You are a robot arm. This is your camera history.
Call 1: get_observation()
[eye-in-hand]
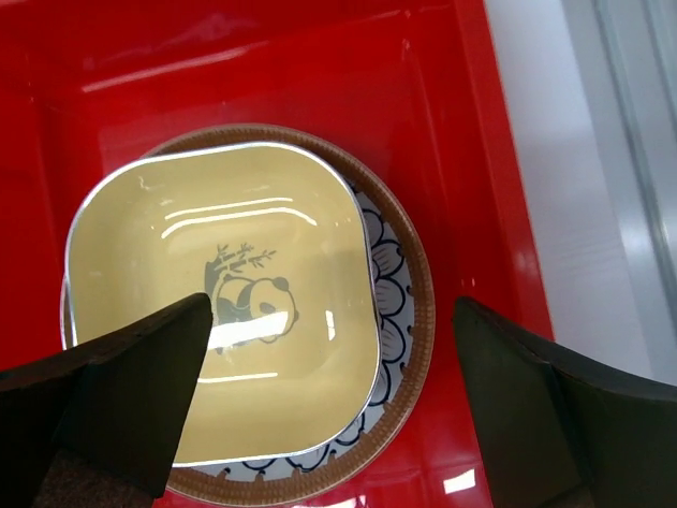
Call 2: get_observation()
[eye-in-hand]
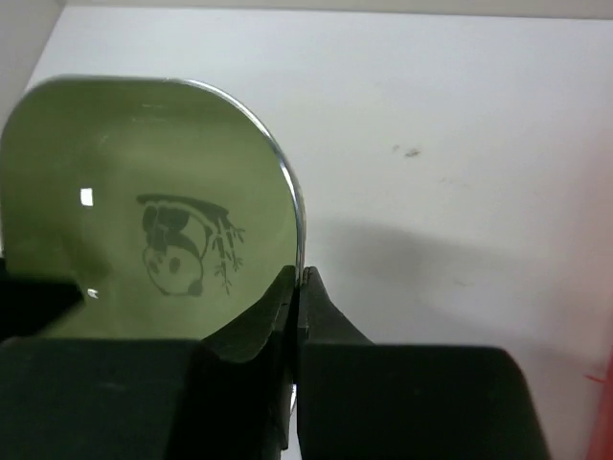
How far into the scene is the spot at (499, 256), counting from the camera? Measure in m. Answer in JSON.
{"result_m": 0.290}
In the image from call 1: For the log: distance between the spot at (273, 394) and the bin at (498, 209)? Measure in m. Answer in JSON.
{"result_m": 0.142}
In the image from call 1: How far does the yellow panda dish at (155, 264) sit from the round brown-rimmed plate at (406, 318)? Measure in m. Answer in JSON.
{"result_m": 0.137}
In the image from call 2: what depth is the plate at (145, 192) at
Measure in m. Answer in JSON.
{"result_m": 0.170}
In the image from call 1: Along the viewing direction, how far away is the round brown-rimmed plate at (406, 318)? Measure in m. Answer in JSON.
{"result_m": 0.225}
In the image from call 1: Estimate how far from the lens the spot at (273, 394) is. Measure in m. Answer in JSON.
{"result_m": 0.216}
